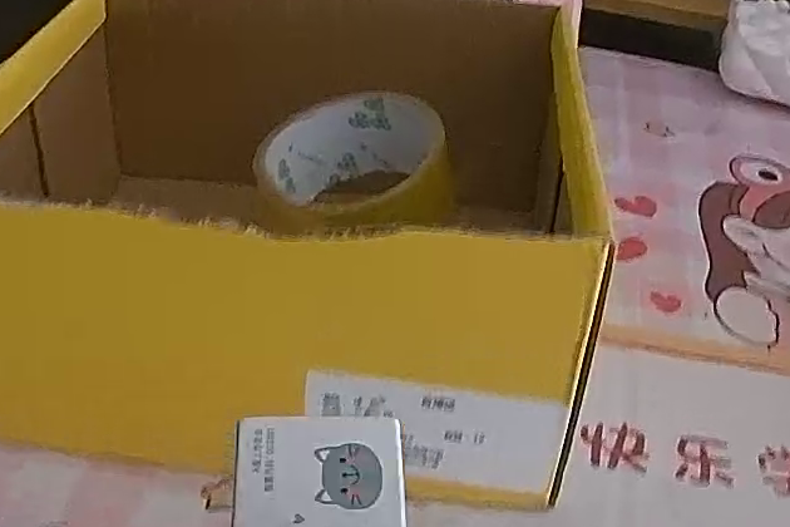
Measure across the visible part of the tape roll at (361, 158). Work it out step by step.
Physical size ≈ 8.2 cm
Edge pixels: (254, 170), (448, 156)
Size in the image = sqrt((448 - 254)^2 + (170 - 156)^2) = 195 px
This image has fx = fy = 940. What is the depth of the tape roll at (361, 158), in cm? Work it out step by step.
Distance = focal length * physical size / size in the image = 940 * 8.2 / 195 = 39.5 cm
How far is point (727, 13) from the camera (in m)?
0.62
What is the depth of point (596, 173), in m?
0.29
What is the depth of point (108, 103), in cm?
48.2
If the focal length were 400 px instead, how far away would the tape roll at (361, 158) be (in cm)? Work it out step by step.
Distance = focal length * physical size / size in the image = 400 * 8.2 / 195 = 16.8 cm
